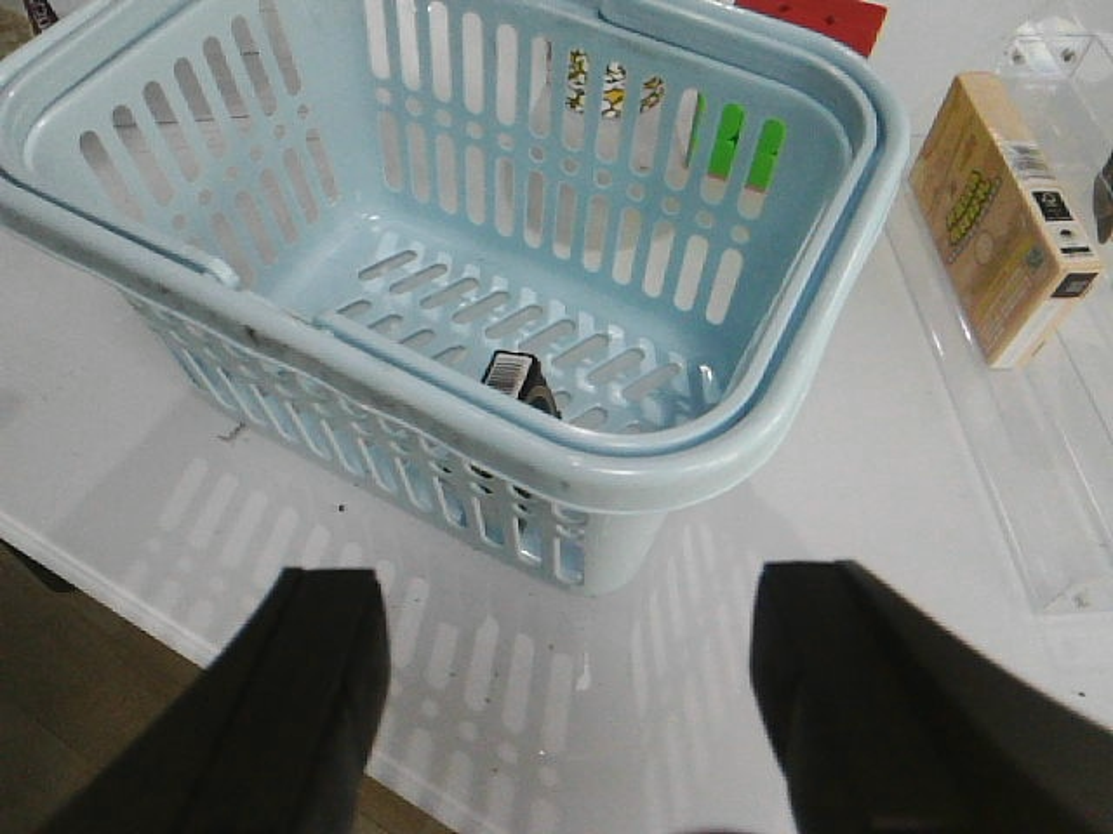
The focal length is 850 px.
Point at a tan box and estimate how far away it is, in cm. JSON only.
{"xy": [1009, 216], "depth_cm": 45.8}
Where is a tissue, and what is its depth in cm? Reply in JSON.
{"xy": [524, 381], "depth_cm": 40.0}
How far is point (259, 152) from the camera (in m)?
0.442
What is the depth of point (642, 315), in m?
0.489
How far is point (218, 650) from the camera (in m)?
0.393
